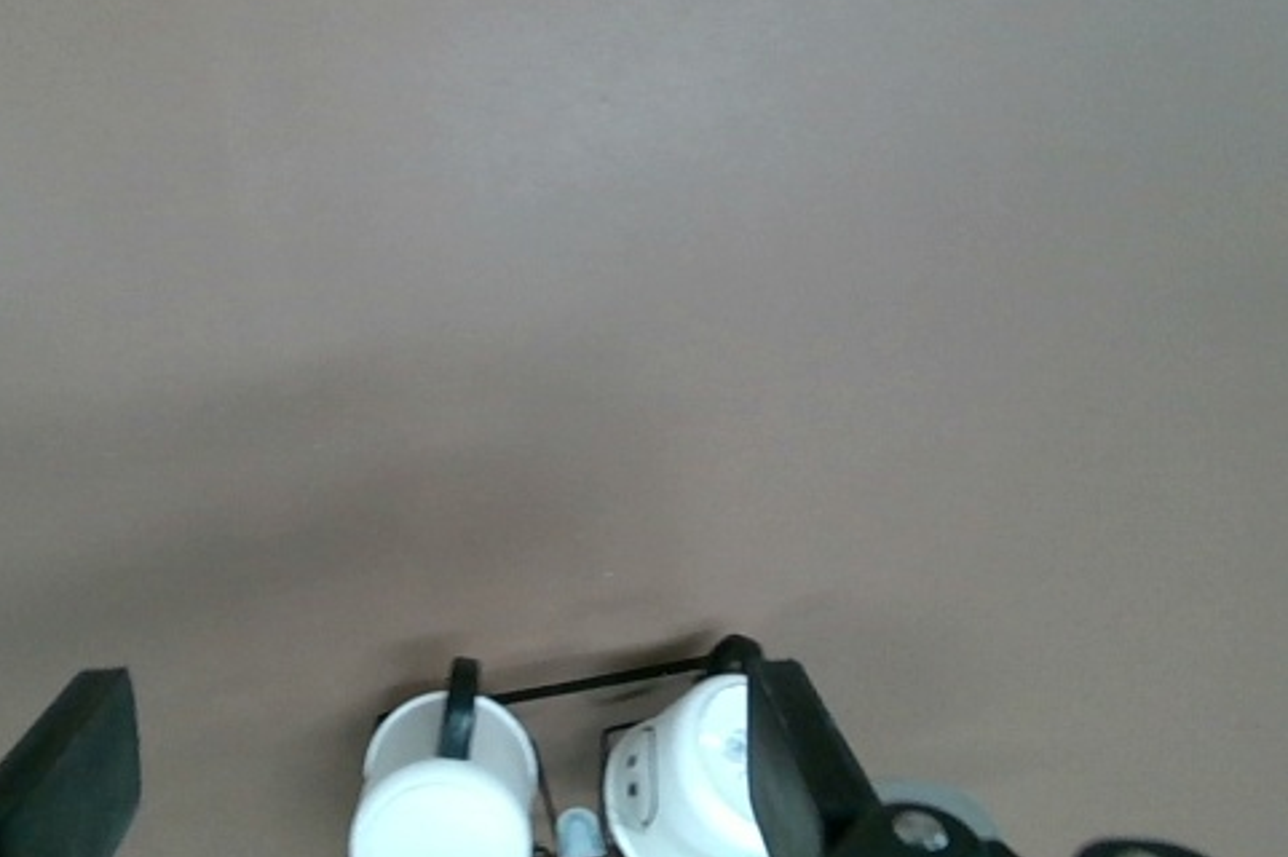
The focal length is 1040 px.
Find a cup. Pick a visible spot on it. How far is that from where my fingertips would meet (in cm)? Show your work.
Where the fingertips would meet: at (444, 681), depth ~ 16.4 cm
Cup: at (443, 842), depth ~ 50.3 cm
Forward = object depth - fingertip depth = 50.3 - 16.4 = 33.9 cm
Right of the fingertips ~ -2.3 cm
Down from the fingertips ~ 20.3 cm
Total distance = sqrt(forward**2 + right**2 + down**2) = sqrt(33.9**2 + (-2.3)**2 + 20.3**2) = 39.6 cm
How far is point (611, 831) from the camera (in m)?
0.603
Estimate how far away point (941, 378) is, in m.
0.627
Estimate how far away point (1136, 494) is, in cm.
63.7
